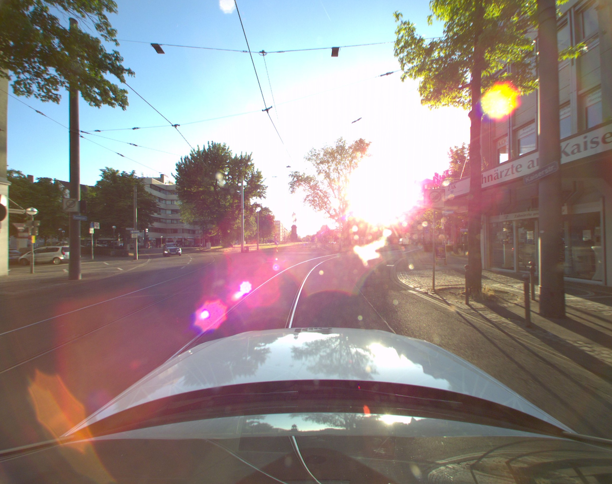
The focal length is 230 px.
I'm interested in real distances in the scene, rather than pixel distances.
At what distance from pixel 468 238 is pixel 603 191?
434 centimetres

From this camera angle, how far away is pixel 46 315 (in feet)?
16.6

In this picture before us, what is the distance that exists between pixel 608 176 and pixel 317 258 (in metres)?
17.4

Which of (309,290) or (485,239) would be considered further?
(485,239)

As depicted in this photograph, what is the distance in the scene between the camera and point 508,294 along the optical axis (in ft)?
20.9

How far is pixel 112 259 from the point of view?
2427cm

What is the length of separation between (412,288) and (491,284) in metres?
2.63

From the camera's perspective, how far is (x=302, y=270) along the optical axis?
12474mm

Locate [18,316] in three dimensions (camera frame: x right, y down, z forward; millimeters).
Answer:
(-6512, 1672, 5105)

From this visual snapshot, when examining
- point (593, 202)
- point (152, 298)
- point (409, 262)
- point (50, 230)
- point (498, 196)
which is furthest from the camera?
point (50, 230)

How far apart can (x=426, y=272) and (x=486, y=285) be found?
4.36 m

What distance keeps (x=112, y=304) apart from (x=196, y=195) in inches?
1594

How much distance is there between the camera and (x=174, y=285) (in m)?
8.34

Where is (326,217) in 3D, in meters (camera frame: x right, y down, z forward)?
(3.75, -5.26, 53.01)

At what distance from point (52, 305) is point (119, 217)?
3291cm

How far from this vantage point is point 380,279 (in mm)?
9421

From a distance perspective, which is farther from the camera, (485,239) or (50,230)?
(50,230)

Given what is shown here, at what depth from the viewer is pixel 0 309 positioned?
5.84 metres

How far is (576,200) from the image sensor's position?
7694 millimetres

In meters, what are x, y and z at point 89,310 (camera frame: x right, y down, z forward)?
(-5.03, 1.57, 5.22)

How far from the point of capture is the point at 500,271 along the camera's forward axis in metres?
10.1

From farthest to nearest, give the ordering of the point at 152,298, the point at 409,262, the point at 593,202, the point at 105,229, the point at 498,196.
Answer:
the point at 105,229
the point at 409,262
the point at 498,196
the point at 593,202
the point at 152,298

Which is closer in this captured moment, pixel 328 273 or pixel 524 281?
pixel 524 281
